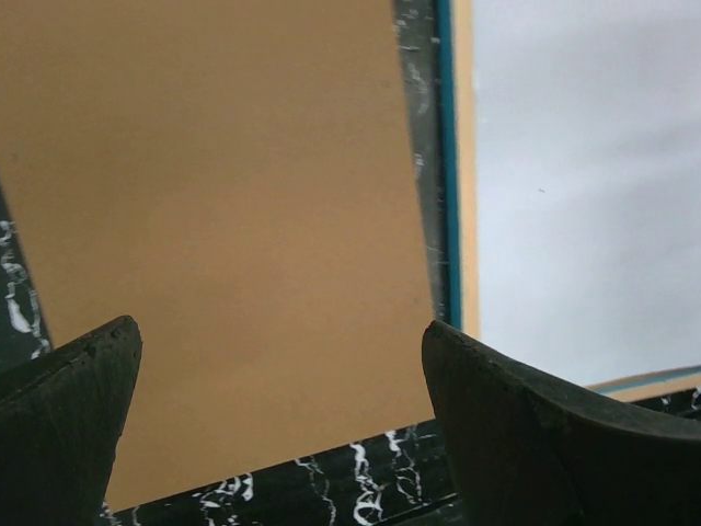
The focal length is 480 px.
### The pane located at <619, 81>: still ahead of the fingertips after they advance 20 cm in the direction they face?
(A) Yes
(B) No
A

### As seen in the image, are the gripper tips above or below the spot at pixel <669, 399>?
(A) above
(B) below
A

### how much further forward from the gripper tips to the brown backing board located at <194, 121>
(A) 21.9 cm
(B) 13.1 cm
A

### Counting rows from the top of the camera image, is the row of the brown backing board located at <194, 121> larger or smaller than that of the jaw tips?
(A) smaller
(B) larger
A

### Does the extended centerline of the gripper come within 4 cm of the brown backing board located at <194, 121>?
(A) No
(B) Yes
A

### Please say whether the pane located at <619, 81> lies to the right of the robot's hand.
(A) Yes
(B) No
A

